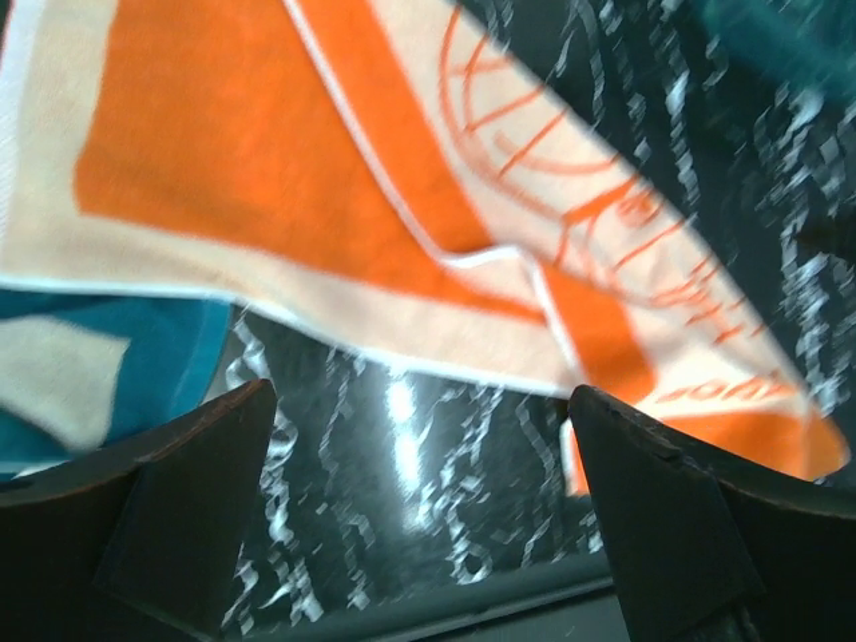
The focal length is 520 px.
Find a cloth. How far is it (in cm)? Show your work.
Location: (349, 167)
Edge pixels: (398, 362), (480, 28)
Size in pixels = sqrt((480 - 398)^2 + (362 - 28)^2) = 344 px
Physical size: about 23.6 cm
Depth = focal length * physical size / size in pixels = 520 * 23.6 / 344 = 35.7 cm
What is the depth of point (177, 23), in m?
0.315
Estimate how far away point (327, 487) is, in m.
0.368
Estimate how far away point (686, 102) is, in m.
0.407
